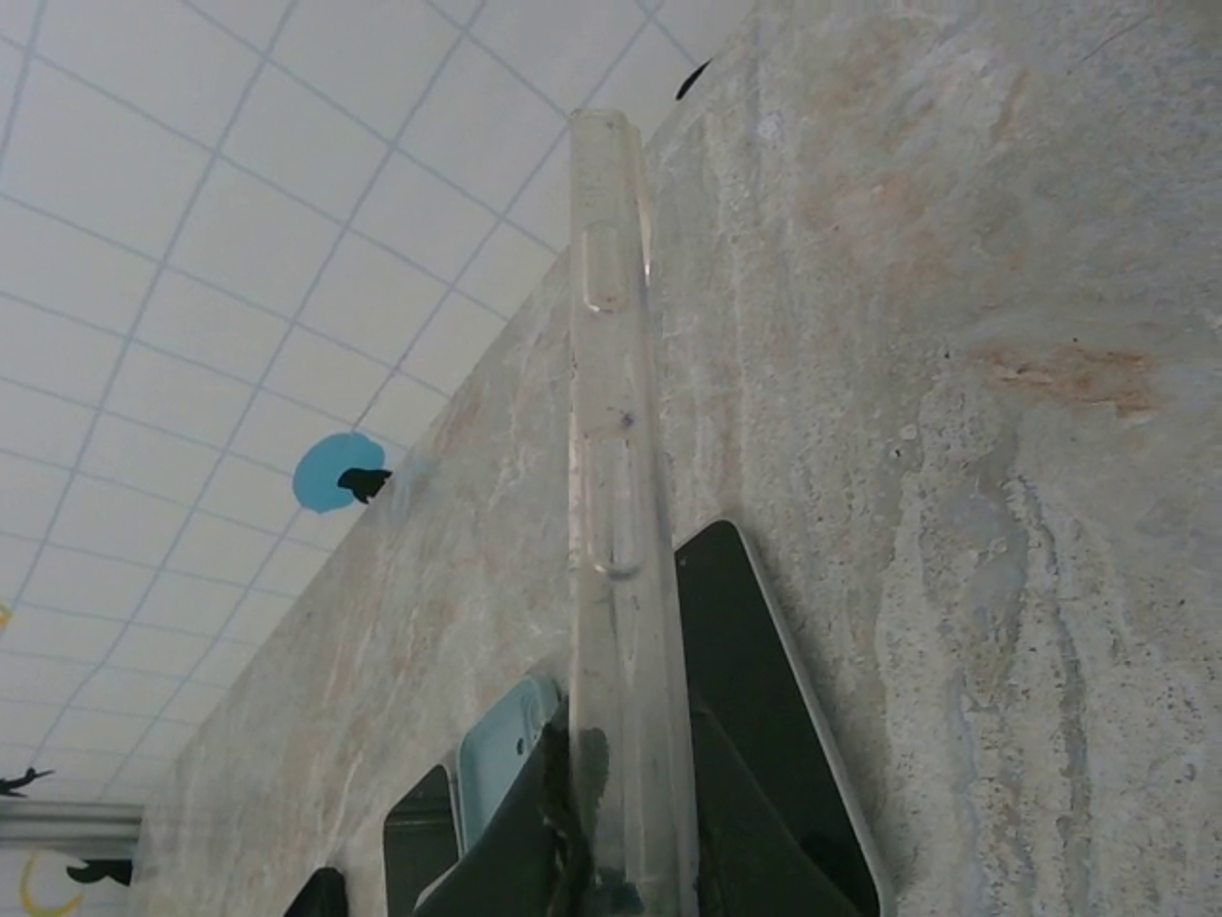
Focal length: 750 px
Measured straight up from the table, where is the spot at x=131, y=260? 20.7 centimeters
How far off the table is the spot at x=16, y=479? 21.6 centimeters
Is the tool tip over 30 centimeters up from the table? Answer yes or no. no
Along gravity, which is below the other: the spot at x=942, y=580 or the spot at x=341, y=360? the spot at x=942, y=580
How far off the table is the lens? 21.6 centimeters
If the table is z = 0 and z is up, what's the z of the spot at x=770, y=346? 0.0 centimeters
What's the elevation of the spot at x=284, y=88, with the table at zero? 17.6 centimeters
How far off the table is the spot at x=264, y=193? 16.1 centimeters
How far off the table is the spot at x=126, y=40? 24.5 centimeters
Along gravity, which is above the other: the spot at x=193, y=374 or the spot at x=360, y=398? the spot at x=193, y=374
